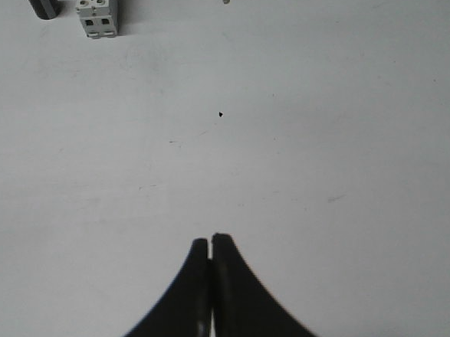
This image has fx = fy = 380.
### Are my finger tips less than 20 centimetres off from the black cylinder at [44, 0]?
No

